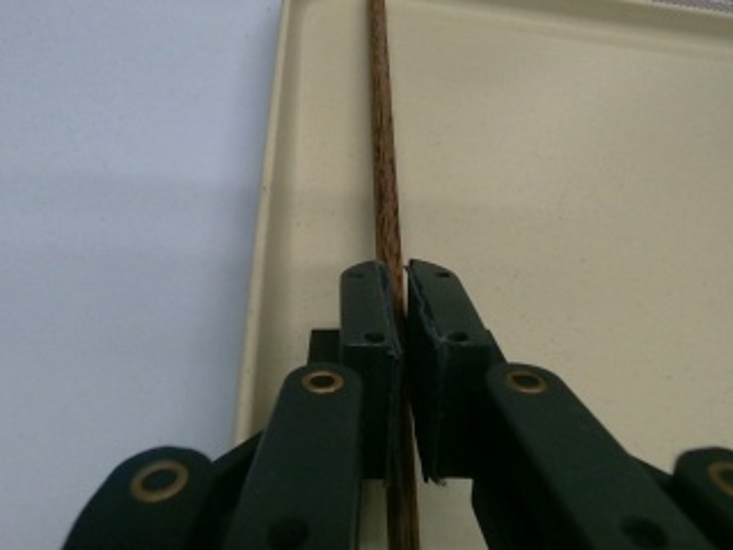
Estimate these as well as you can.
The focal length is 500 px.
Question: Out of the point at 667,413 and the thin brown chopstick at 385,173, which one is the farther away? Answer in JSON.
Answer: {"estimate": "thin brown chopstick at 385,173"}

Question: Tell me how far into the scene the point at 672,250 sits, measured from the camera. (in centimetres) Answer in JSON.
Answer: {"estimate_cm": 15.5}

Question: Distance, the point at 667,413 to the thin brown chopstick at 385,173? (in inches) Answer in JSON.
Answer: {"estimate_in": 3.8}

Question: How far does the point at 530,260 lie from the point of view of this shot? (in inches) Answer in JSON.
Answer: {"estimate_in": 5.6}

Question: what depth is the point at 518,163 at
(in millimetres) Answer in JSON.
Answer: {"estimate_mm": 165}

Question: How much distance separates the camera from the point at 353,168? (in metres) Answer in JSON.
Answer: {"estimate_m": 0.150}

